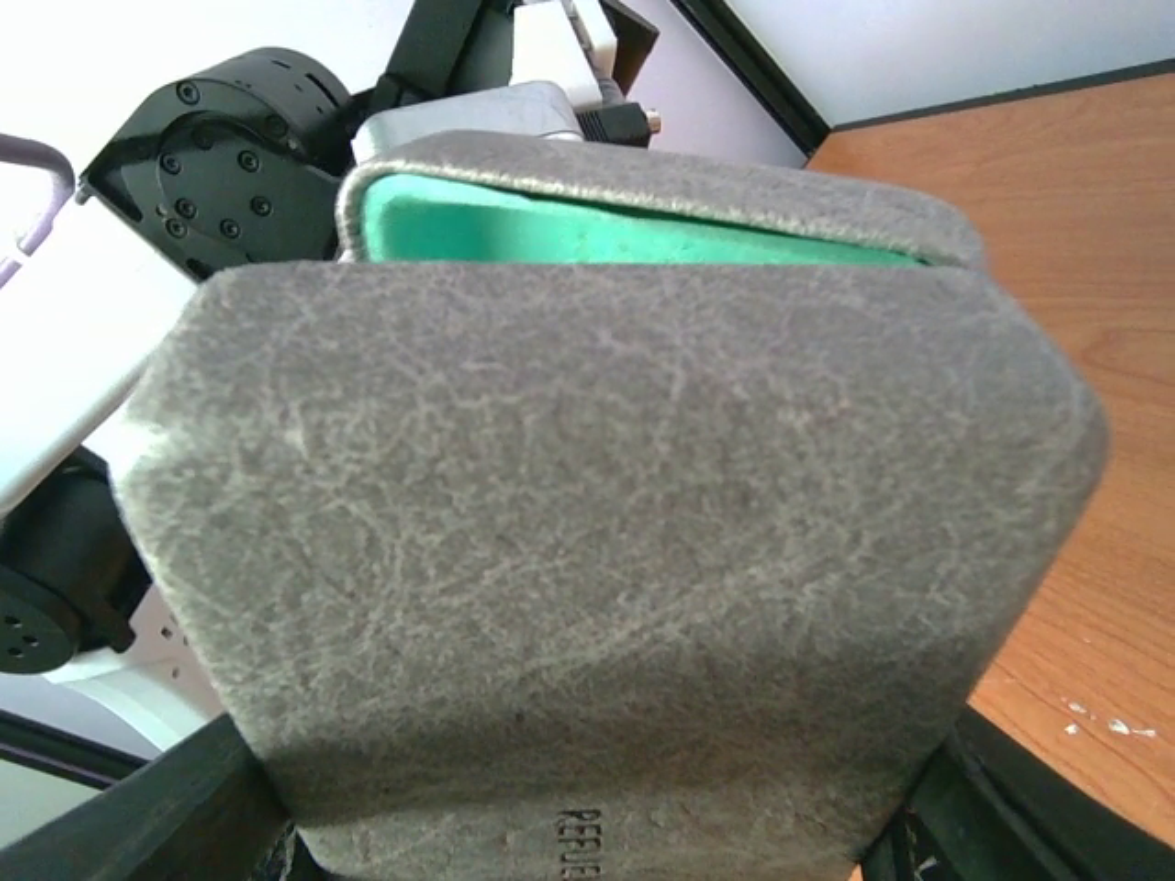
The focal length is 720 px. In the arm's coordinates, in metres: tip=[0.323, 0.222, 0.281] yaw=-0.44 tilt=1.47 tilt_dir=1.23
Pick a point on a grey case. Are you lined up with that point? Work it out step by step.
Grey case: pixel (560, 569)
Spot straight below the gripper: below the image
Gap right in the image ≈ 0.029 m
Gap up in the image ≈ -0.022 m (measured parallel to the ground, though from here the point appears above the landing spot)
Image right, in the arm's axes = (cos(yaw), sin(yaw)) = (cos(-0.44), sin(-0.44)) = (0.905, -0.426)
Image up, in the arm's axes = (-sin(yaw), cos(yaw)) = (0.426, 0.905)
Move = gap right × image right + gap up × image up = 0.029 × (0.905, -0.426) + (-0.022) × (0.426, 0.905) = (0.017, -0.032) m
New position = tip + move = (0.323, 0.222) + (0.017, -0.032) = (0.340, 0.190) m
Length of the move = √(0.017² + (-0.032)²) = 0.036 m
Lined up (within 0.02 m)? 0.036 ≥ 0.02, so no
